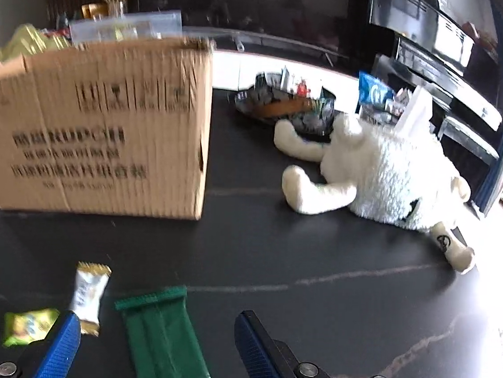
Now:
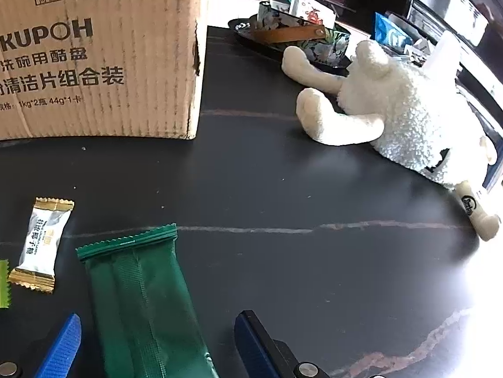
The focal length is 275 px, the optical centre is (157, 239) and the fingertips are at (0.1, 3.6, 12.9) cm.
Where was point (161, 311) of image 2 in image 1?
[176, 346]
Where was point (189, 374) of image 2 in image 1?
out of view
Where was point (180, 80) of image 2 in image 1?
[189, 176]
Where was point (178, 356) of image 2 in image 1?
[188, 376]
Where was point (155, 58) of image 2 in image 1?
[171, 160]
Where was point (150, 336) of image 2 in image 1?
[169, 363]
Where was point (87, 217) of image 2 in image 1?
[121, 280]
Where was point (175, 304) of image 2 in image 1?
[186, 341]
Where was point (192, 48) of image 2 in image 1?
[198, 152]
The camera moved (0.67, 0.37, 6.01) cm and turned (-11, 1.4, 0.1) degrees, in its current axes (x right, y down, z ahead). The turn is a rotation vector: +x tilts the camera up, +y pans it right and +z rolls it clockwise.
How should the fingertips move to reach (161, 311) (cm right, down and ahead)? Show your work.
Same point in image 1: (176, 346)
Lens distortion: too large to triangulate
Depth ≈ 12.3 cm
Right of the camera = (x - centre x) × depth / focal length = (161 - 157) × 12.3 / 275 = 0.2 cm
Down from the camera = (y - centre y) × depth / focal length = (311 - 239) × 12.3 / 275 = 3.2 cm
Offset = (right, down, depth) - fingertips = (0.2, 3.2, 12.3) - (0.1, 3.6, 12.9) = (0.1, -0.4, -0.6) cm
If I closed now, would that point be between the fingertips? yes
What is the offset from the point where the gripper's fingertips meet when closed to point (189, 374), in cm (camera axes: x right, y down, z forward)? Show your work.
Same point in image 1: out of view, so can't triangulate
Depth ≈ 11.0 cm
Right of the camera ≈ 1.4 cm
Down from the camera ≈ 5.9 cm
Offset = (right, down, depth) - fingertips = (1.4, 5.9, 11.0) - (0.1, 3.6, 12.9) = (1.3, 2.3, -1.9) cm
If I closed now, would that point be between the fingertips? maybe
